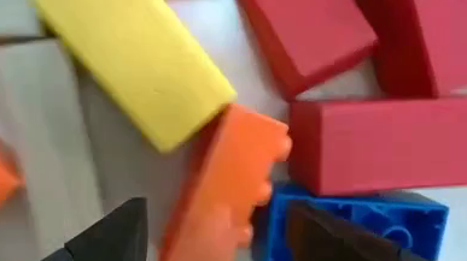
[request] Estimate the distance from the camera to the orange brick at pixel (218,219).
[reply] I'd say 4.8in.
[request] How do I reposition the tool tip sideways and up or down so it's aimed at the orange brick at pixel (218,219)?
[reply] Jog 0.0in left and 0.3in down.
